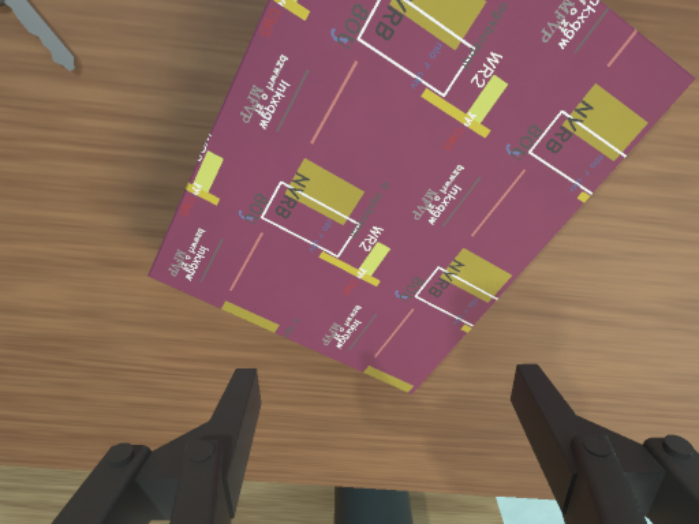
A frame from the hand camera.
### Where along the depth axis is the box at 406,165, counting from the camera? [cm] No need to be exact.
18 cm

### So how far away from us is the spot at pixel 235,27 in this picture? [cm] No need to be exact.
17 cm

### Could you work out the distance between the box at 406,165 and the spot at pixel 194,332? [cm] No need to be exact.
15 cm

### Depth check: which is nearer the camera, the spot at pixel 490,244 or the spot at pixel 194,332?
the spot at pixel 490,244

### Based on this photo, what's the distance between the spot at pixel 490,244 and the spot at pixel 498,390? [cm] No need to be exact.
11 cm

